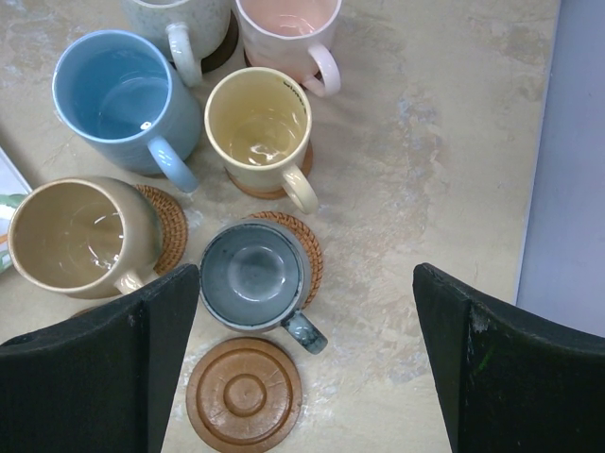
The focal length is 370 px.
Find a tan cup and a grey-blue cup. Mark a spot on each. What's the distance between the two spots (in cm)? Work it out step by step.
Tan cup: at (71, 236), depth ~ 32.2 cm
Grey-blue cup: at (253, 274), depth ~ 35.6 cm
Difference across the image ~ 16.0 cm
Depth difference = 35.6 - 32.2 = 3.4 cm
Straight-line distance = sqrt(difference across the image**2 + depth difference**2) = sqrt(16.0**2 + 3.4**2) = 16.4 cm
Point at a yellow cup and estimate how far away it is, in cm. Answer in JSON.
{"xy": [257, 123], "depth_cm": 37.1}
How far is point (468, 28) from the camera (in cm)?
41.2
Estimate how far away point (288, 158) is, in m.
0.277
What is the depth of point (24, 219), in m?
0.272
